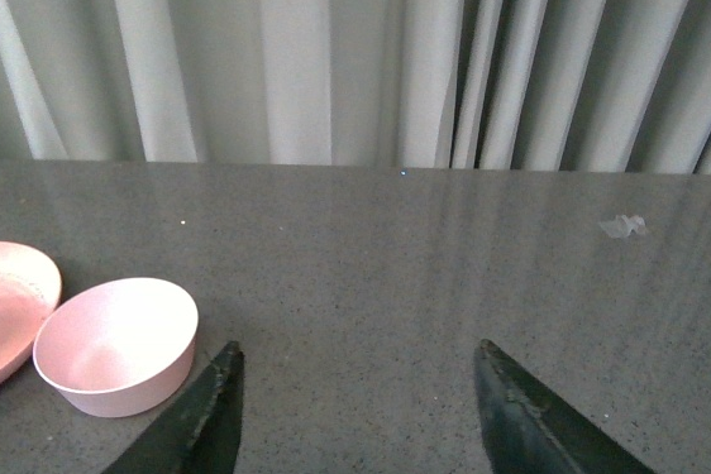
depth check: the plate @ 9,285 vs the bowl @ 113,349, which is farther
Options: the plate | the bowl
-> the plate
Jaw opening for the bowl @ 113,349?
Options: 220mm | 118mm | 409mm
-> 118mm
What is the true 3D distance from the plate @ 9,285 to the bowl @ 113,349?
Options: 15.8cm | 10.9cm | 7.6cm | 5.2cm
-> 15.8cm
